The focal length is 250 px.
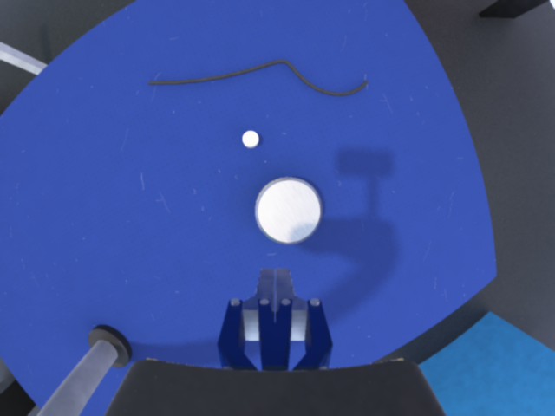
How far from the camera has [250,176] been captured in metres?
0.339

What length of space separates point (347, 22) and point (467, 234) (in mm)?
426

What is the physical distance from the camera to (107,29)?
11.45 inches

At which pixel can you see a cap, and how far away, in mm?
(251, 139), 315 mm

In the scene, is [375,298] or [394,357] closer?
[375,298]

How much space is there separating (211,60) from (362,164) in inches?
10.54

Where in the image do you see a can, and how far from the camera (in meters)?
(288, 211), 0.312 meters

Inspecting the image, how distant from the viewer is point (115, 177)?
1.064ft

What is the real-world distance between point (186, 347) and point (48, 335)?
356mm

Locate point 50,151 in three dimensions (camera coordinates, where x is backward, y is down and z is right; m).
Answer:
(-0.308, -0.099, -0.394)

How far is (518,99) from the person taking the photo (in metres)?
1.130

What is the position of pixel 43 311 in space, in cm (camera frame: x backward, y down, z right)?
(-33.7, 21.7, -48.9)

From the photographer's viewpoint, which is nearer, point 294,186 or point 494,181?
point 294,186

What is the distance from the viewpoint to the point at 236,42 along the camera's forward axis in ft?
1.032

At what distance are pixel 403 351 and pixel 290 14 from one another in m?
1.692

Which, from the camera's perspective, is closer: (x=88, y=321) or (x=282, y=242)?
(x=282, y=242)

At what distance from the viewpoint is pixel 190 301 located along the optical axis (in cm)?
35.3

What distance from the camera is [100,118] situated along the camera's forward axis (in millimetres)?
311

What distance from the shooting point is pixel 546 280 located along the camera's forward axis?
1.356 meters
